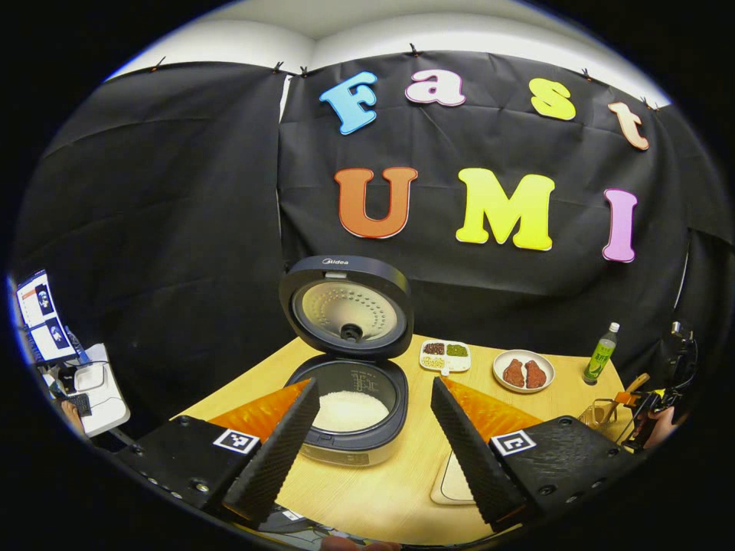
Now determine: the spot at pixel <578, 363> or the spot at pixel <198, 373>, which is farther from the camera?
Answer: The spot at pixel <198, 373>
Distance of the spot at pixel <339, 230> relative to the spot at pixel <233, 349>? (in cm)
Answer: 71 cm
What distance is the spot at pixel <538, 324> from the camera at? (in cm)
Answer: 70 cm
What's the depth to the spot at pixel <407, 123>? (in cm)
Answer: 70 cm
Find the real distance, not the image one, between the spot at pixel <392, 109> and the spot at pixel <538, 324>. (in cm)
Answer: 104 cm
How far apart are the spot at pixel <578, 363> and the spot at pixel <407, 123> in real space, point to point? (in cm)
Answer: 107 cm
